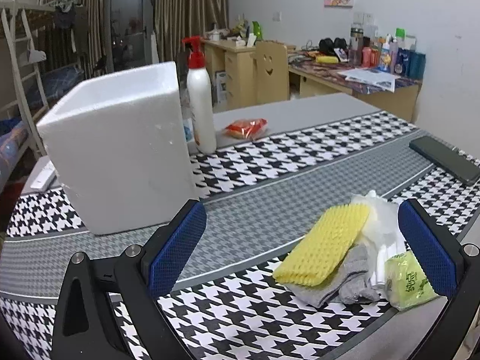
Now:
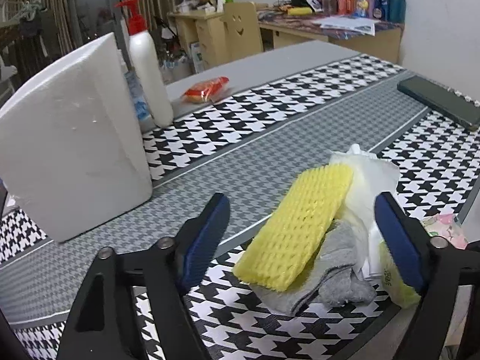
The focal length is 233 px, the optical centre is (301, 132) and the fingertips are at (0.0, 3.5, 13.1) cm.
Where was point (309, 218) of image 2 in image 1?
[337, 238]
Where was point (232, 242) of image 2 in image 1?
[271, 254]
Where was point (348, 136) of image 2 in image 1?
[366, 183]
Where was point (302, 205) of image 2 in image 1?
[331, 230]
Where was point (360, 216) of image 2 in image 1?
[373, 240]
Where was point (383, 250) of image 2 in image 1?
[387, 266]
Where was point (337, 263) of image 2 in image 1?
[356, 269]
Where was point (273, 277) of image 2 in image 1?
[313, 274]
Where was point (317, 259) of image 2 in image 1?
[342, 266]
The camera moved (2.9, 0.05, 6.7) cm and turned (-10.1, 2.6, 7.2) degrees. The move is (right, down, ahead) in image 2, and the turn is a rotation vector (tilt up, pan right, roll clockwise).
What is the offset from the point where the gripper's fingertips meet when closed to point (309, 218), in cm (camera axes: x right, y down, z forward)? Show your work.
Same point in image 1: (337, 238)
Lens distortion: too large to triangulate
Depth by eye ≈ 15.1 cm
Right of the camera ≈ 0.6 cm
Down from the camera ≈ 5.8 cm
Offset = (right, down, depth) - fingertips = (0.6, 5.8, 15.1) - (0.0, 3.5, 13.1) = (0.6, 2.3, 2.0) cm
Between the fingers? no
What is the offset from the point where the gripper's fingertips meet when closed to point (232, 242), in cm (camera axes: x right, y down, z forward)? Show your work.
Same point in image 1: (271, 254)
Lens distortion: too large to triangulate
Depth by eye ≈ 17.3 cm
Right of the camera ≈ -5.8 cm
Down from the camera ≈ 9.2 cm
Offset = (right, down, depth) - fingertips = (-5.8, 9.2, 17.3) - (0.0, 3.5, 13.1) = (-5.8, 5.7, 4.2) cm
Between the fingers? no
